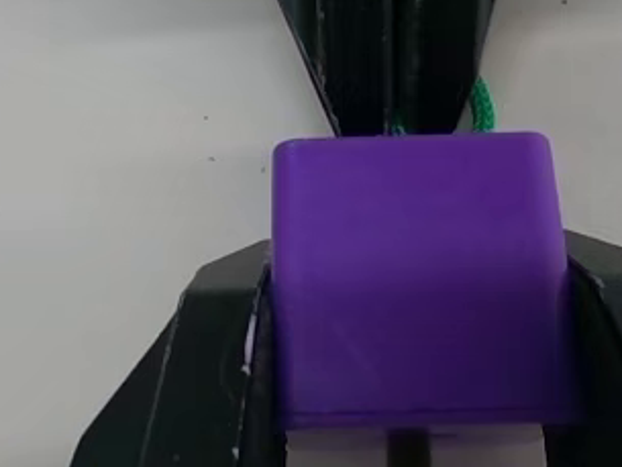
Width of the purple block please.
I'd say 2.9 cm.
